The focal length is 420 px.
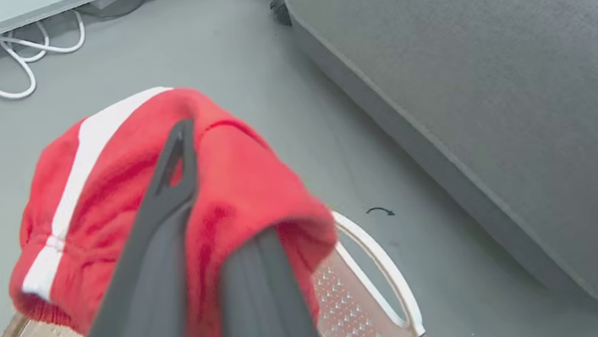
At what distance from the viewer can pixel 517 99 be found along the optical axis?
0.381m

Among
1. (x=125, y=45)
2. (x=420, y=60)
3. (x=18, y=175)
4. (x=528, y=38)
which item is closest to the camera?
(x=528, y=38)

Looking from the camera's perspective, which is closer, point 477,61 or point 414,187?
point 477,61

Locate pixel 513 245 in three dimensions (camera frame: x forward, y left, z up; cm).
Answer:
(48.2, -21.3, -7.5)

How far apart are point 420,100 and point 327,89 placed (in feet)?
0.738

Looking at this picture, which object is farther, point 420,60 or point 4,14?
point 4,14

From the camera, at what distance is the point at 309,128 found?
0.619 metres

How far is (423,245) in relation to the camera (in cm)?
55.6

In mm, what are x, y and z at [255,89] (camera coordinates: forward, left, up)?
(641, 66, 124)

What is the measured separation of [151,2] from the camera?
2.322 feet

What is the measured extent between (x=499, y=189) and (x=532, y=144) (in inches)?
2.53

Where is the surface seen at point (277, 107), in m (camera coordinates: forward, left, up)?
(0.631, 0.031, 0.093)

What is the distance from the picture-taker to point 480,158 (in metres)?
0.442

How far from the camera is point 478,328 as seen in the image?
1.699ft

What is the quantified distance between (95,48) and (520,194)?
613mm

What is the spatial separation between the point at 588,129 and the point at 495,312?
0.259 metres

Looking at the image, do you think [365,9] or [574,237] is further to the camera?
[365,9]

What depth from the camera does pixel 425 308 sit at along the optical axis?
0.518 m

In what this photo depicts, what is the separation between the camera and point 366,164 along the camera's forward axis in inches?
23.78

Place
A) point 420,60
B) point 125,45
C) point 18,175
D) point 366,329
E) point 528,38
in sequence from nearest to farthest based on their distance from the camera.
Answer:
point 528,38 < point 366,329 < point 420,60 < point 18,175 < point 125,45

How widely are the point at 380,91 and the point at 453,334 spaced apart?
0.894 ft

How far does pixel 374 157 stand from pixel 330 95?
0.120 metres

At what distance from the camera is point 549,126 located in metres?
0.372
